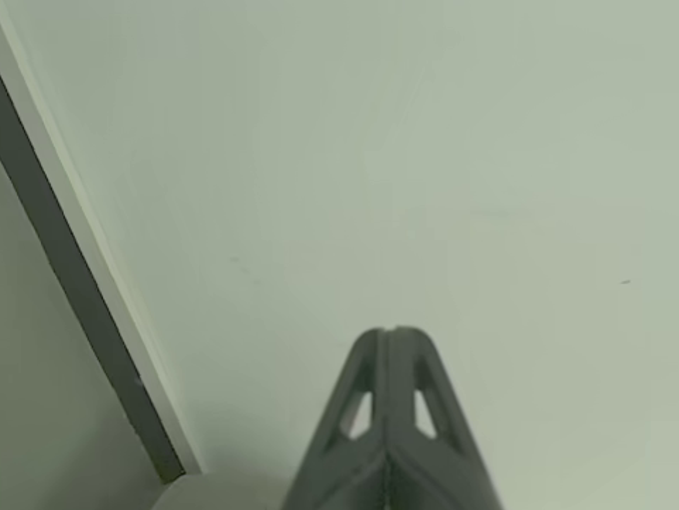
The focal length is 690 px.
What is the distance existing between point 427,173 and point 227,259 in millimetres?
216

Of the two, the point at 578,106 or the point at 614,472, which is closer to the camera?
the point at 578,106

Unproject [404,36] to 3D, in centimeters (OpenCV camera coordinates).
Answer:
(5.6, -18.0, 58.0)

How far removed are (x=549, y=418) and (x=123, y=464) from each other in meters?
0.503

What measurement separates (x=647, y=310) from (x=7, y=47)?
62.6 cm

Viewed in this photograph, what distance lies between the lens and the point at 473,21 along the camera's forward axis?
568 millimetres

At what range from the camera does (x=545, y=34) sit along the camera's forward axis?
22.30 inches

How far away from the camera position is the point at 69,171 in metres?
0.670

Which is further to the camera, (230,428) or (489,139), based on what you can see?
(230,428)

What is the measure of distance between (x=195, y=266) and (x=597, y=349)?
419mm

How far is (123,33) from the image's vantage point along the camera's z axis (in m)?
0.603

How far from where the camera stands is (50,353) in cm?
70.9

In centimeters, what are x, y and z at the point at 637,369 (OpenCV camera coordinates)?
(30.3, 11.4, 66.4)

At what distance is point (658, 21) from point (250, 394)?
54.7 cm

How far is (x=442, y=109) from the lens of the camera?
1.983 ft

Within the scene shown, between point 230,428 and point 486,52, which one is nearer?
point 486,52

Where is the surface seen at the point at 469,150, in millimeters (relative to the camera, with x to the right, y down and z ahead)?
(119, -94, 618)

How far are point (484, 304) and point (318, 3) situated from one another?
12.63 inches

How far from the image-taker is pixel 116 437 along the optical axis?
0.809 meters

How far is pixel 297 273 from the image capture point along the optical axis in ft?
2.280

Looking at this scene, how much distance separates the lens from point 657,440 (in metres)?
0.688
